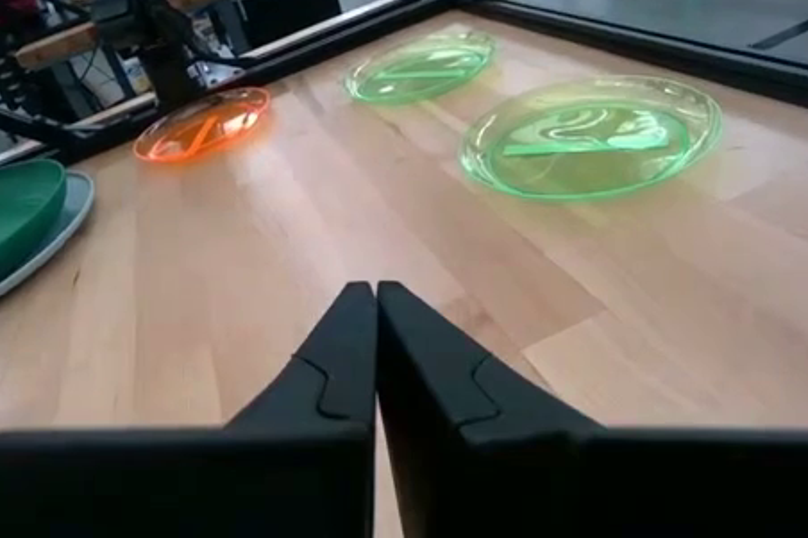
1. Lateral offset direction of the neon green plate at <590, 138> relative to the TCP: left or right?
Right!
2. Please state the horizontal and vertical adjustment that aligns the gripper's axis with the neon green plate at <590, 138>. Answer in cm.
Go 17.6 centimetres right and 3.4 centimetres down.
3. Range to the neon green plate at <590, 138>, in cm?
Its depth is about 40.1 centimetres.
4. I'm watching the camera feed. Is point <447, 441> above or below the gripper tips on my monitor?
In the photo, point <447, 441> is below the gripper tips.
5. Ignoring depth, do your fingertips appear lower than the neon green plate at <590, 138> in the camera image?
Yes.
